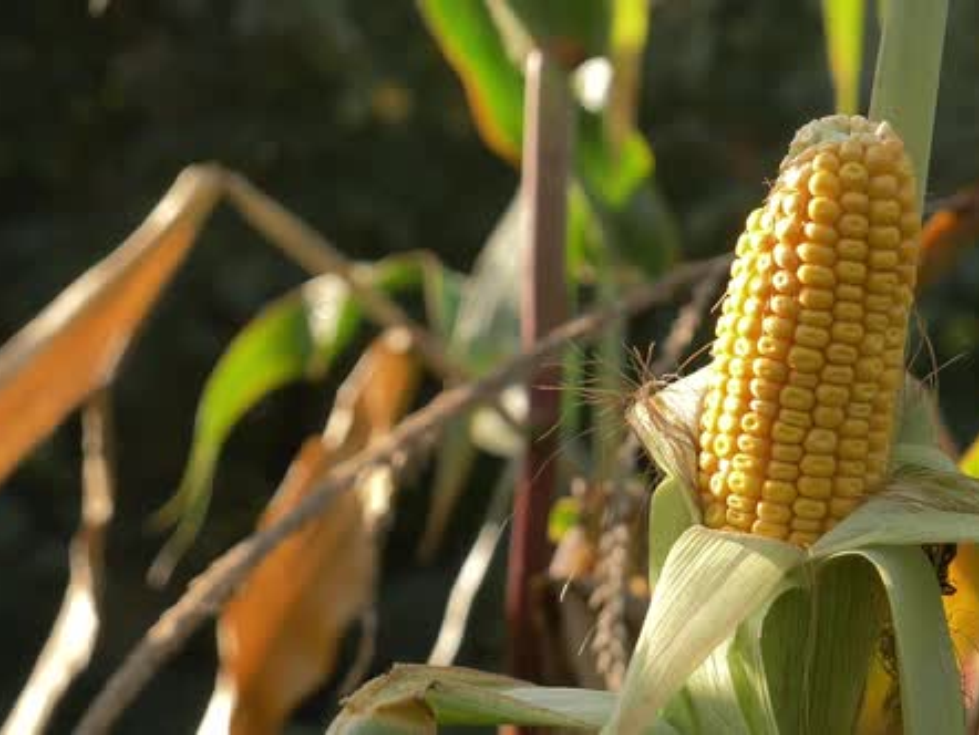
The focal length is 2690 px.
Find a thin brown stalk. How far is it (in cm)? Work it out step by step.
Position in the image: (537, 326)
Opposite edges: (523, 676), (550, 60)
Apparent size = sqrt((550 - 523)**2 + (676 - 60)**2) = 617 px
True size ~ 21.8 cm
Distance = focal length * true size / apparent size = 2690 * 21.8 / 617 = 95.0 cm
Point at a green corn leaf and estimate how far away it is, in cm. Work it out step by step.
Position in the image: (275, 366)
Opposite edges: (151, 578), (402, 255)
Apparent size = sqrt((402 - 151)**2 + (578 - 255)**2) = 409 px
True size ~ 18.2 cm
Distance = focal length * true size / apparent size = 2690 * 18.2 / 409 = 119.7 cm
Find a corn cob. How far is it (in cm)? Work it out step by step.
Position in the image: (813, 337)
Opposite edges: (769, 532), (862, 120)
Apparent size = sqrt((862 - 769)**2 + (532 - 120)**2) = 422 px
True size ~ 10.8 cm
Distance = focal length * true size / apparent size = 2690 * 10.8 / 422 = 68.8 cm
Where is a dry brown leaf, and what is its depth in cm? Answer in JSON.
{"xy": [63, 355], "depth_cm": 105.6}
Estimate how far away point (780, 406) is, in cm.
69.2
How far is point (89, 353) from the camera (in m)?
1.065
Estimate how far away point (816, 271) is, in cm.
68.2
